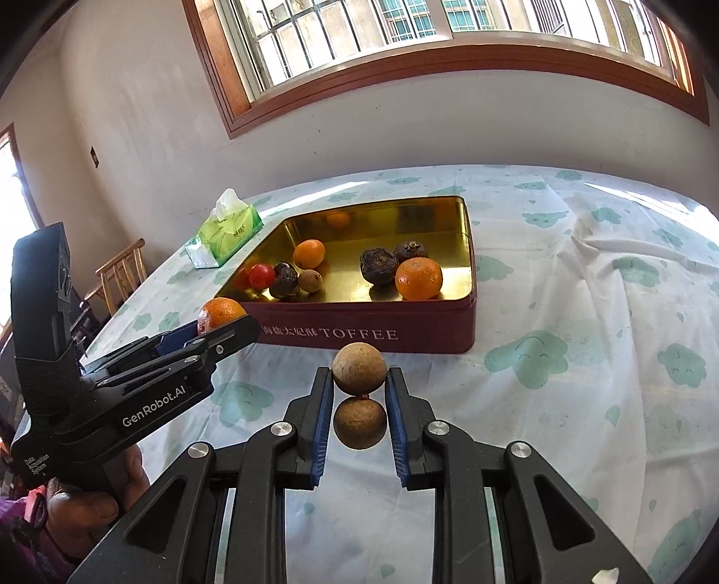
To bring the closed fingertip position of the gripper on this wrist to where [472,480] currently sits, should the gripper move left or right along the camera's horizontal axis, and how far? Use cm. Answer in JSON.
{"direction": "right", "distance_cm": 2.7}

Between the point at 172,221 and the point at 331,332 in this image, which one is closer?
the point at 331,332

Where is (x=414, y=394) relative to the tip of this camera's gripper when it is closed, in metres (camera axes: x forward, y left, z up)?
(0.046, -0.036, -0.023)

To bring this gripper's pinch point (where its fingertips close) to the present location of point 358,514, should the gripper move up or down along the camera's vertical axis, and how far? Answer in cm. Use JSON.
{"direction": "down", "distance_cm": 8.1}

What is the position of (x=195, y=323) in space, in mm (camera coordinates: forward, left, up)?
(180, 121, -13)

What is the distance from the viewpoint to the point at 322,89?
569mm

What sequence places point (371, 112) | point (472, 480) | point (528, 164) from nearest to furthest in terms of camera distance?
point (472, 480), point (528, 164), point (371, 112)

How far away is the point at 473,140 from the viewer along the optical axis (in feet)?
1.75

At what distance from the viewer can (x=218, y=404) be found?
0.688 ft

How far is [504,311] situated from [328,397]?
0.556 feet

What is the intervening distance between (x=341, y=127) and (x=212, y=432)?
753 mm

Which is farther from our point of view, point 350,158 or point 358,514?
point 350,158

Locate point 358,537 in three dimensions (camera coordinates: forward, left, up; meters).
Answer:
(0.113, 0.000, -0.128)

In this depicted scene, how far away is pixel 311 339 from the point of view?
0.735ft

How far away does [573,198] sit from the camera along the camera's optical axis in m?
0.29

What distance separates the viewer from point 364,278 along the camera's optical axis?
268 mm

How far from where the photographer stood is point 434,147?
0.59 meters

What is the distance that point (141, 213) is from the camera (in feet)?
4.74

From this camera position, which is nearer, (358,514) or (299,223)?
(358,514)

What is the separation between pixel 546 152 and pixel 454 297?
21.58 inches

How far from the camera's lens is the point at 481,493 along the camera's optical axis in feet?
0.16

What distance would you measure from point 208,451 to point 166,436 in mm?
205

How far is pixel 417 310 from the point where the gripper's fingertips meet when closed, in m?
0.07

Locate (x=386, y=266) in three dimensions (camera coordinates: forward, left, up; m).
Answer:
(0.258, -0.026, 0.037)

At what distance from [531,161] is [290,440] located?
2.339 ft

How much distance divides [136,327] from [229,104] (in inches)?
31.10

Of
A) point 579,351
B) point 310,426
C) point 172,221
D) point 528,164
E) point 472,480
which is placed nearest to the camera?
point 472,480
